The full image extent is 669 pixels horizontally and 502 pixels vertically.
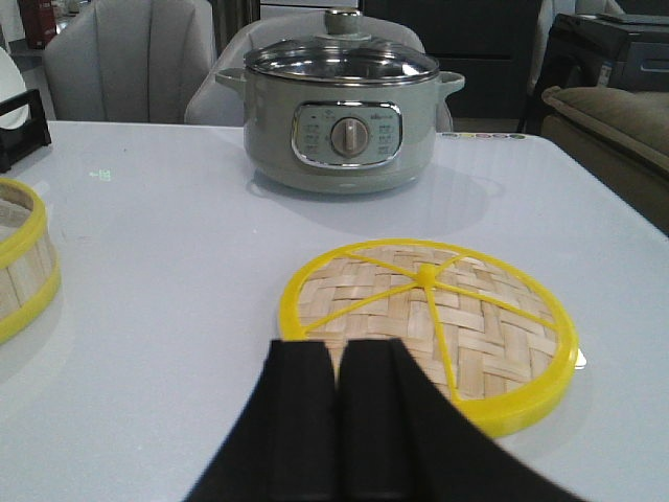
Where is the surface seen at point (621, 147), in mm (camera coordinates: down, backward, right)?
(-222, -1270, 710)

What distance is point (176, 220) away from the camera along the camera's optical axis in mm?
552

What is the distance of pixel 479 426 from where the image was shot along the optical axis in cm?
30.0

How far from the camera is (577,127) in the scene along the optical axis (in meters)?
1.471

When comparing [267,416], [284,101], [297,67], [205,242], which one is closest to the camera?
[267,416]

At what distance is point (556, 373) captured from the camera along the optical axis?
333mm

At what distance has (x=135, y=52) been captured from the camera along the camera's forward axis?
1.415 meters

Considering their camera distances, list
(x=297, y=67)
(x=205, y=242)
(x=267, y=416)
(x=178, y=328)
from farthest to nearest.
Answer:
(x=297, y=67), (x=205, y=242), (x=178, y=328), (x=267, y=416)

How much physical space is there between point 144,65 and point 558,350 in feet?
4.533

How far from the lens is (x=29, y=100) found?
2.276ft

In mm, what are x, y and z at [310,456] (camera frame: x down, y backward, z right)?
(33, -77, -3)

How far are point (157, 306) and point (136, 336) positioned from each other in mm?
37

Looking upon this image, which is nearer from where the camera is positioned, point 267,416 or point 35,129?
point 267,416

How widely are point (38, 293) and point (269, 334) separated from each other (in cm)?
18.0

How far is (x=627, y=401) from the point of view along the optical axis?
0.344m

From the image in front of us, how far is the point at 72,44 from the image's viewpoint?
136.2cm

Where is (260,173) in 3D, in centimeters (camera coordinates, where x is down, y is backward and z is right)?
(-8.7, -68.2, -9.3)

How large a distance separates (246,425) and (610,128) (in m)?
1.466

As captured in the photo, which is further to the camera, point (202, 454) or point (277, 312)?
point (277, 312)

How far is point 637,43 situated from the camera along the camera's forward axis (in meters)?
1.599

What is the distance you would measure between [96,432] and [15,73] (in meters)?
0.596

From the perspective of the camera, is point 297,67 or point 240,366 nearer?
point 240,366

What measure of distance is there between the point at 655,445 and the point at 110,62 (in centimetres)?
149.2
